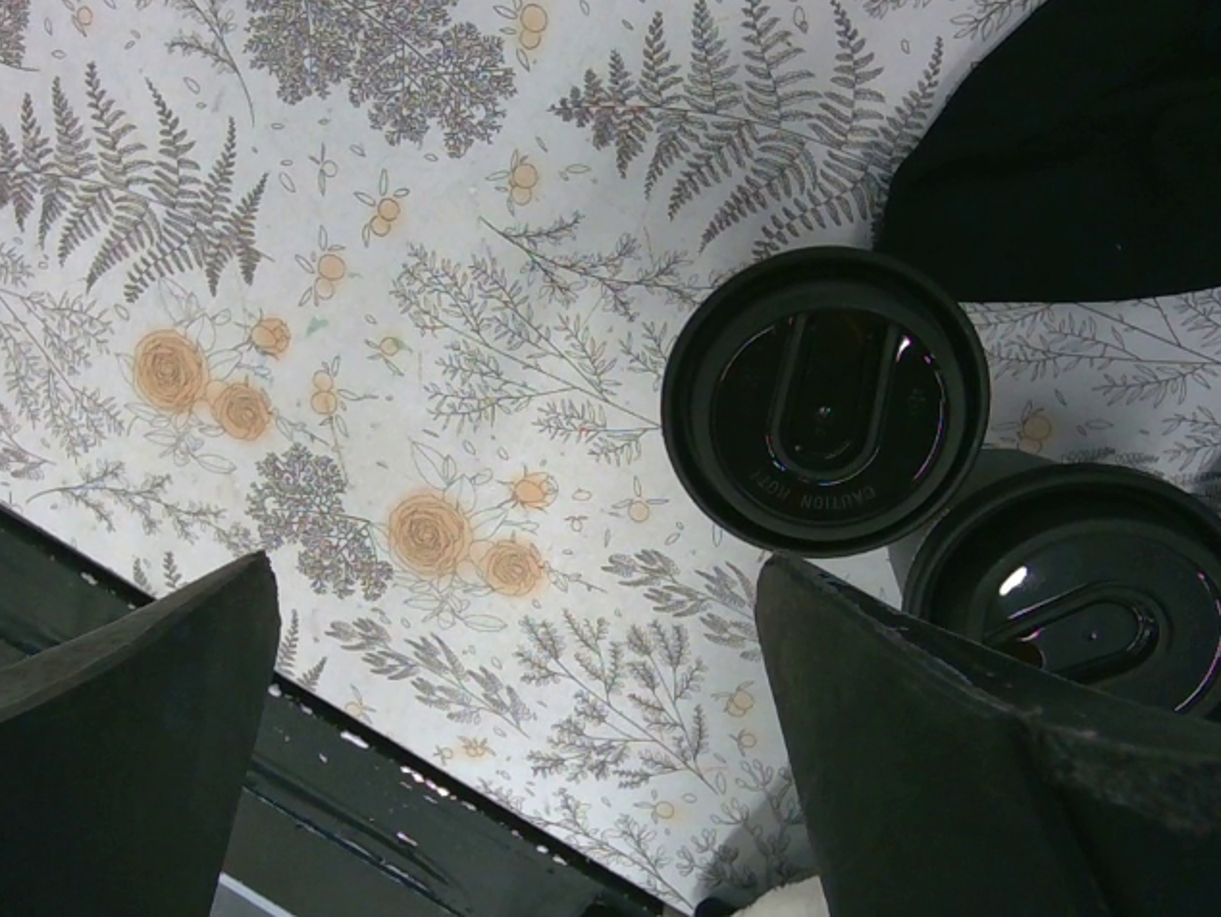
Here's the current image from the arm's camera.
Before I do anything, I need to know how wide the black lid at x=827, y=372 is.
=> About 86 mm
